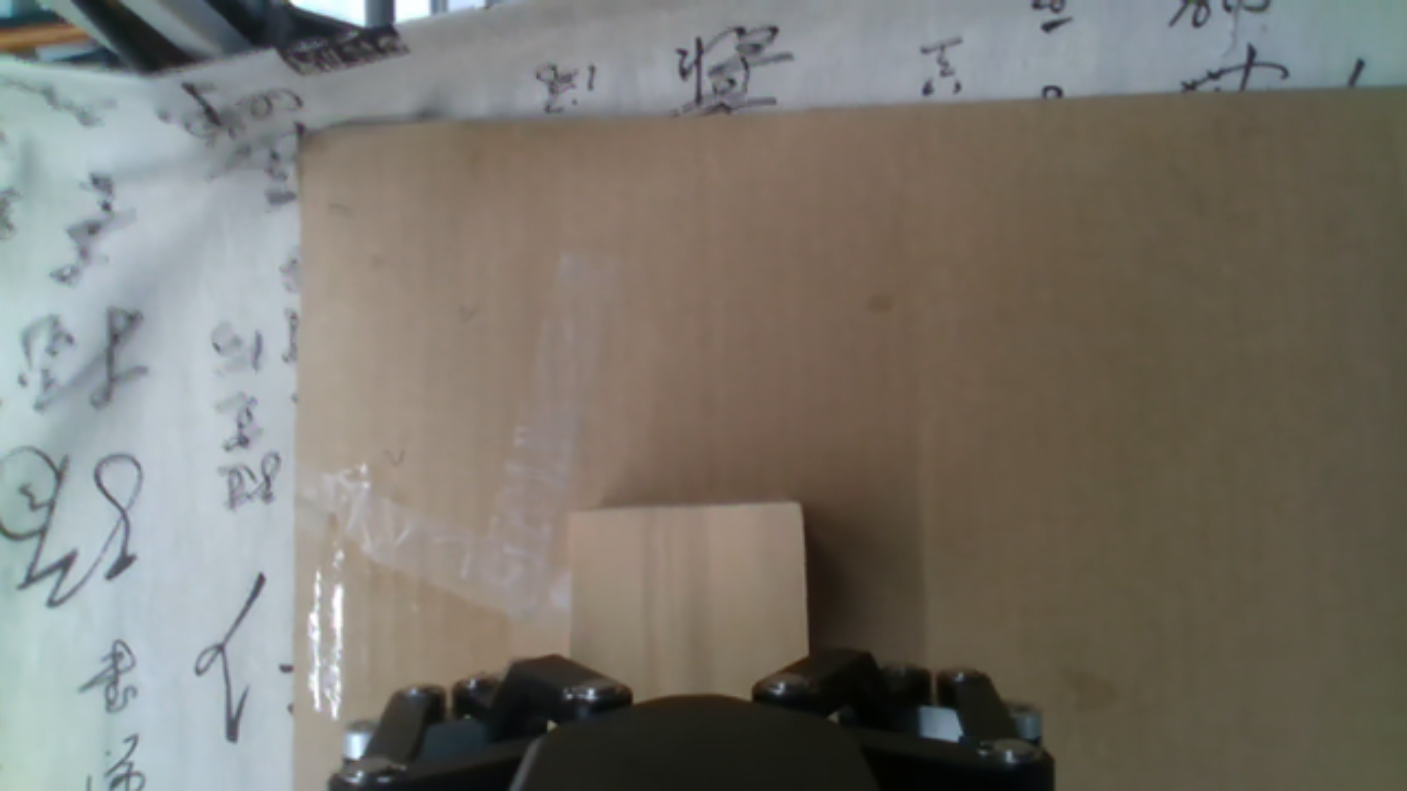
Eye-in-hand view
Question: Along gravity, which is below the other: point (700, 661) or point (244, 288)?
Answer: point (244, 288)

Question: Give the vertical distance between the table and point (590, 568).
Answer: 0.060 m

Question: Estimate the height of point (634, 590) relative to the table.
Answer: 0.061 m

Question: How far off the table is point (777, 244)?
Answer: 0.000 m

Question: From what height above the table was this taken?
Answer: 0.305 m

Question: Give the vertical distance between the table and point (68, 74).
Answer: 0.047 m

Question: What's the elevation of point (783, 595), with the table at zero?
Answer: 0.061 m

